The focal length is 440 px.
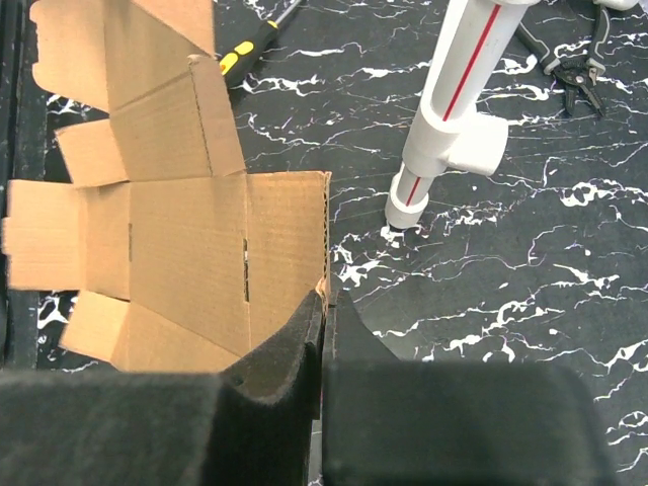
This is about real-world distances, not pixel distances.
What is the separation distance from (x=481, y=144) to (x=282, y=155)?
229mm

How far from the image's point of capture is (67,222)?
35.5 centimetres

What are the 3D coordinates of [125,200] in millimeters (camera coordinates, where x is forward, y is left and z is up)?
(328, 144, 31)

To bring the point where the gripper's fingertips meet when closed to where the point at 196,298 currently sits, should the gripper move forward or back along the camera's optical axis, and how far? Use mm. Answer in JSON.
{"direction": "forward", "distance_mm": 93}

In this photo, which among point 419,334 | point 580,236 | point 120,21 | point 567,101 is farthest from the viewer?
point 567,101

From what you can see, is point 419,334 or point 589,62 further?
point 589,62

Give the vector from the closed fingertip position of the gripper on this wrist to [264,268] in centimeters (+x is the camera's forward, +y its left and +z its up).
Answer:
(4.2, 2.6, 0.8)

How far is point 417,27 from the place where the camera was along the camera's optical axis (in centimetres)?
50.7

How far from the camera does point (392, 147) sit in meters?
0.450

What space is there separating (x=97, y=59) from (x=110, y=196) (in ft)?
0.316

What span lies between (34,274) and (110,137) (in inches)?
5.00

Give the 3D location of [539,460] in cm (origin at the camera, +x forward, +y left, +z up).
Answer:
(2.8, -1.4, -1.4)

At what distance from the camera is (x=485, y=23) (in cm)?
18.5

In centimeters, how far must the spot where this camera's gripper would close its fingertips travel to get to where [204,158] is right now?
11.2

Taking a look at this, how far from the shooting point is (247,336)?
0.207 metres

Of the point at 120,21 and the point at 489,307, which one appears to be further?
the point at 489,307

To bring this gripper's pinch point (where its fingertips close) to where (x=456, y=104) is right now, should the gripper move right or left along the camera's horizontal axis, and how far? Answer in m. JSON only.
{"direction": "right", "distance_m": 0.071}

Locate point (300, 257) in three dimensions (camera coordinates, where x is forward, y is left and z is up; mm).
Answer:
(174, 9, -6)

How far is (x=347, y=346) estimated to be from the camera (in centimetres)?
9.3

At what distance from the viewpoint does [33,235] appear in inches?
13.76

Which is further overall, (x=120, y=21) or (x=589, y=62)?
(x=589, y=62)

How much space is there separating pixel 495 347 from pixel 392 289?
10.5 cm

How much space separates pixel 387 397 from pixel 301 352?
0.059m

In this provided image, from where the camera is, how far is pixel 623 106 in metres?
0.473

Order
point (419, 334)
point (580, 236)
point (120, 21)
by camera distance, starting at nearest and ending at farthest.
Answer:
point (120, 21)
point (419, 334)
point (580, 236)

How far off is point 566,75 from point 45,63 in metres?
0.496

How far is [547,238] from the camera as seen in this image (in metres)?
0.417
